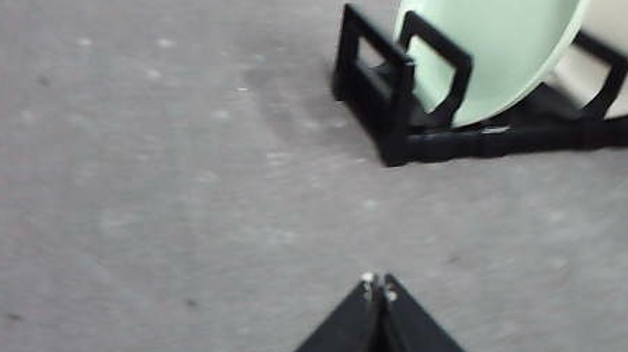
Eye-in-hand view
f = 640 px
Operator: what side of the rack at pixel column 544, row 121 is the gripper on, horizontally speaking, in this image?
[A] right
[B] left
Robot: B
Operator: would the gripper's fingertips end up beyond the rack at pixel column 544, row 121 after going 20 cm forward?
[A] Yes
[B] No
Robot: B
